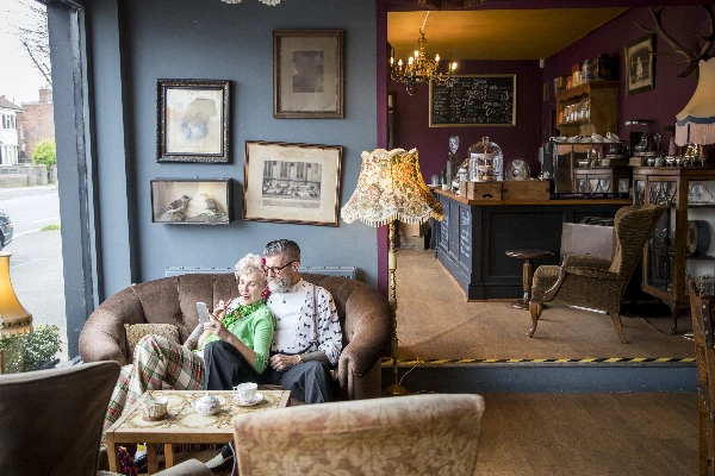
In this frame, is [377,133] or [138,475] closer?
[138,475]

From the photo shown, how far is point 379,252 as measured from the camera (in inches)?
177

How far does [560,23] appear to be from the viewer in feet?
27.0

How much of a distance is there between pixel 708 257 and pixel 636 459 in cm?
241

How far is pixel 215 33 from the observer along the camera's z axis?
4363 mm

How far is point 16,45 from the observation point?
3688 millimetres

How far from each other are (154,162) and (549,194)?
141 inches

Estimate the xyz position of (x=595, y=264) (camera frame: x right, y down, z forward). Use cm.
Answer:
(190, 21, 565)

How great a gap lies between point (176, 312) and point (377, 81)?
1.84m

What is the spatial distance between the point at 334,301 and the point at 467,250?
297 cm

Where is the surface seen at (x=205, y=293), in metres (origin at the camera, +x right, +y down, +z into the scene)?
(-0.89, 0.33, 4.14)

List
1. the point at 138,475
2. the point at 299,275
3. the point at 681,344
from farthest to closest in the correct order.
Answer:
1. the point at 681,344
2. the point at 299,275
3. the point at 138,475

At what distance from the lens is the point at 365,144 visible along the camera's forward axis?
4.41 metres

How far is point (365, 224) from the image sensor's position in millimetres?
4477

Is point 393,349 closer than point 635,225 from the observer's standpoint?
Yes

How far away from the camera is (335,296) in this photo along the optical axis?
411 centimetres

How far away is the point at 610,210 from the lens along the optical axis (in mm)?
6406

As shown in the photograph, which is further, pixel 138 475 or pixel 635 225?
pixel 635 225

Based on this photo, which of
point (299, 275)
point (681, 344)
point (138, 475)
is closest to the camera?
point (138, 475)

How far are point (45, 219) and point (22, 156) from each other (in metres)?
0.43

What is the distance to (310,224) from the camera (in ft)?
14.6

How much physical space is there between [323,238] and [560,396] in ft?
5.90

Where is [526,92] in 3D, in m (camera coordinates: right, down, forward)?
(2.62, -2.27, 11.00)
